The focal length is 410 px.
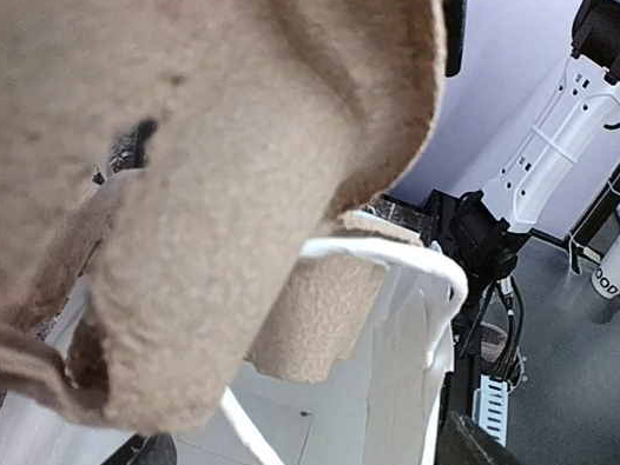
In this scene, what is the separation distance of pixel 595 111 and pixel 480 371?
0.320 m

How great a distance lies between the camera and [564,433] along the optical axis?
15.35 inches

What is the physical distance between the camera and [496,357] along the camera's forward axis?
1.506ft

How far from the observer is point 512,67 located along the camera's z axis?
516mm

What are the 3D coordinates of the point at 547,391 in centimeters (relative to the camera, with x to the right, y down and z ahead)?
(30.6, 20.4, 43.1)

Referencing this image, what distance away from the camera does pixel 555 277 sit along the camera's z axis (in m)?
0.593

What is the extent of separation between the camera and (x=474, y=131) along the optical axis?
1.968ft

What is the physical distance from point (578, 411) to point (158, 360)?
22.57 inches

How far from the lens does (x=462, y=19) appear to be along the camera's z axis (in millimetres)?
114

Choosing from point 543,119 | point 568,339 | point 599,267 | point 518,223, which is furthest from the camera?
point 599,267

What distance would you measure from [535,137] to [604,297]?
1.427ft

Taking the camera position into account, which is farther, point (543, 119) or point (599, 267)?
point (599, 267)

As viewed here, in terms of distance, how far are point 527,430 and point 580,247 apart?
0.405 metres

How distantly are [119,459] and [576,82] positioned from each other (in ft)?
1.369

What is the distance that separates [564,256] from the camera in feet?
2.097

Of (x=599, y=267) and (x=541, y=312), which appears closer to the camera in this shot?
(x=541, y=312)

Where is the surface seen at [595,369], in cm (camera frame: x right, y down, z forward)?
(42.2, 20.1, 47.0)

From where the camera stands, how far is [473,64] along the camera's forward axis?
53.0 cm

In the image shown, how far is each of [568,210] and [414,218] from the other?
0.303 m

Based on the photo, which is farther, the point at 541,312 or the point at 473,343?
the point at 541,312

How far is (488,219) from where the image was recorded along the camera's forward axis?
407mm

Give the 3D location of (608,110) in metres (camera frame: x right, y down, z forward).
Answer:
(0.271, -0.110, 0.286)

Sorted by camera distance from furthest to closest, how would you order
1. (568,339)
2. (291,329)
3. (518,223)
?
(568,339)
(518,223)
(291,329)
